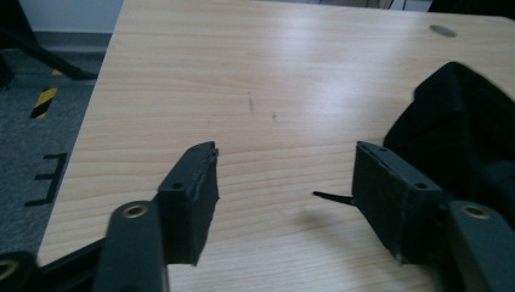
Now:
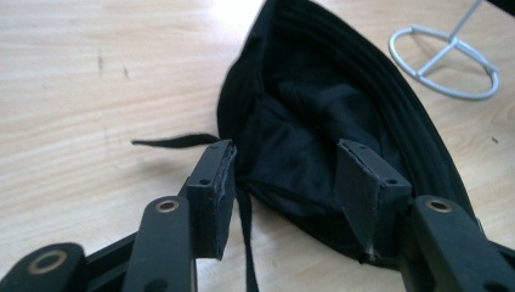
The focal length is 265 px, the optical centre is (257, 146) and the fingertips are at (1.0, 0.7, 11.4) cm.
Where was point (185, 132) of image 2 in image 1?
[337, 184]
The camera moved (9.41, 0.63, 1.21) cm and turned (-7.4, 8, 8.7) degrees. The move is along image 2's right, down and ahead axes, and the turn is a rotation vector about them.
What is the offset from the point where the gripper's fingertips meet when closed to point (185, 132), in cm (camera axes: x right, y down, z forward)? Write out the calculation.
In image 1: (337, 184)
Lens distortion: small
Without the rotation = (337, 184) rotated by (7.4, -8, -8.7) degrees = (300, 140)
Disparity in x = 300 - 185 = 115 px
Pixels from centre = 300 - 257 = 43 px
Depth = (focal length × move right - pixels from centre × move ahead) / disparity = (265 × 9.41 - 43 × 1.21) / 115 = (2493.65 - 52.03) / 115 = 2441.62 / 115 = 21.2 cm
Right of the camera = (x - centre x) × depth / focal length = (185 - 257) × 21.2 / 265 = -5.8 cm
Down from the camera = (y - centre y) × depth / focal length = (132 - 146) × 21.2 / 265 = -1.1 cm
Offset = (right, down, depth) - fingertips = (-5.8, -1.1, 21.2) - (1.0, 0.7, 11.4) = (-6.8, -1.8, 9.8) cm
Is that point where the fingertips would close? no
